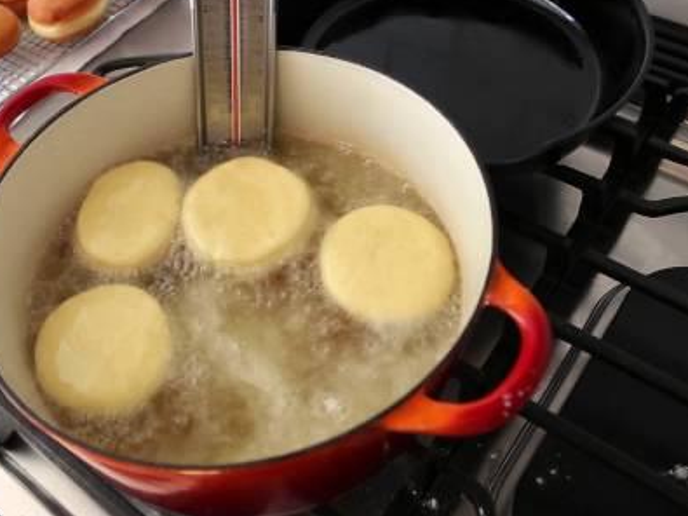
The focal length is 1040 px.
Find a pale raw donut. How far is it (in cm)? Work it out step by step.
Position in the image: (387, 265)
Edges: (319, 250), (453, 281)
Apparent size = sqrt((453 - 319)^2 + (281 - 250)^2) = 138 px
Real size: about 7.7 cm
Distance from the camera = focal length * real size / apparent size = 1040 * 7.7 / 138 = 58.0 cm
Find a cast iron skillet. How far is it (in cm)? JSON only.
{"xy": [479, 30], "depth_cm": 73.4}
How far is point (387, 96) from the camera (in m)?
0.596
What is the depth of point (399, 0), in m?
0.761
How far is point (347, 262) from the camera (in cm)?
58.4
